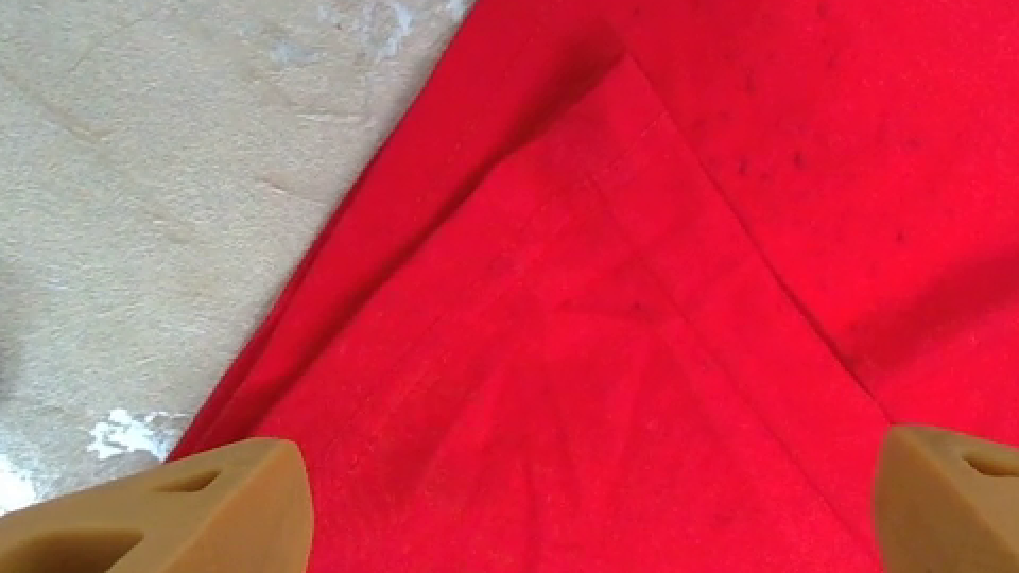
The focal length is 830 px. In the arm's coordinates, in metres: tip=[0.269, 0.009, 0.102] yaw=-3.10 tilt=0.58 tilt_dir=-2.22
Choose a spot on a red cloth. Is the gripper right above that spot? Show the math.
Red cloth: at (629, 300)
Spot straight below the gripper: (427, 322)
Error right in the picture ≈ 0.045 m
Error up in the picture ≈ 0.002 m
Picture right, in the arm's axes = (cos(yaw), sin(yaw)) = (cos(-3.10), sin(-3.10)) = (-0.999, -0.042)
Picture up, in the arm's axes = (-sin(yaw), cos(yaw)) = (0.042, -0.999)
Move = error right × picture right + error up × picture up = 0.045 × (-0.999, -0.042) + 0.002 × (0.042, -0.999) = (-0.045, -0.004) m
Goal = tip + move = (0.269, 0.009) + (-0.045, -0.004) = (0.224, 0.005) m
Distance to move = √((-0.045)² + (-0.004)²) = 0.045 m
Lined up (within 0.02 m)? 0.045 ≥ 0.02, so no
